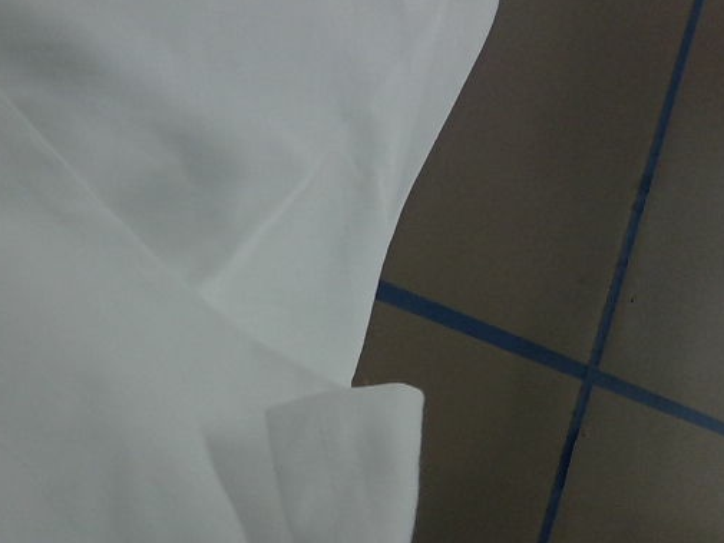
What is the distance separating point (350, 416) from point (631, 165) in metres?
0.332

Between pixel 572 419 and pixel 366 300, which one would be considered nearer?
pixel 366 300

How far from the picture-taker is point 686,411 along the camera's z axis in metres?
0.504

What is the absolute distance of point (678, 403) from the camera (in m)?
0.496

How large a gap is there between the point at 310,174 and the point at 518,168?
138 millimetres

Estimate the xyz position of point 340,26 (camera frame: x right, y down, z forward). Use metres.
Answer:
(-0.010, -0.109, 0.302)

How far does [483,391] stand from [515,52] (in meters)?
0.188

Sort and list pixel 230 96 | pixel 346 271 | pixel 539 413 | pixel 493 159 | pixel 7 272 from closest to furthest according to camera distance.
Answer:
1. pixel 7 272
2. pixel 230 96
3. pixel 346 271
4. pixel 493 159
5. pixel 539 413

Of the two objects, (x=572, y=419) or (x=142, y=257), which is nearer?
(x=142, y=257)

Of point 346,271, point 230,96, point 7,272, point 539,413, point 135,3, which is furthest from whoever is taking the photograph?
point 539,413

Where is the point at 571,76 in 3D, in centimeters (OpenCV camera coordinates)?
(12.2, -11.4, 40.0)

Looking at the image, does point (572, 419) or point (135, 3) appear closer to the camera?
point (135, 3)

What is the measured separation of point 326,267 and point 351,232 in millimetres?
21

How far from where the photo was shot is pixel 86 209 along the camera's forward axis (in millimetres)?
241

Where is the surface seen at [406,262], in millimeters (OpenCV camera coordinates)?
(22, -4, 338)

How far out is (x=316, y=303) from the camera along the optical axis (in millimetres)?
301

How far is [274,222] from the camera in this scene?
11.29 inches

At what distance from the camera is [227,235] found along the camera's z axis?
274mm

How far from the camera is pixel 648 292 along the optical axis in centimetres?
46.2

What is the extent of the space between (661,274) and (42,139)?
0.400 meters

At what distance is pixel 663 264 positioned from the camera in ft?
1.539

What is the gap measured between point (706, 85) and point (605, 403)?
0.234 metres

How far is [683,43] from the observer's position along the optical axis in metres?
0.462
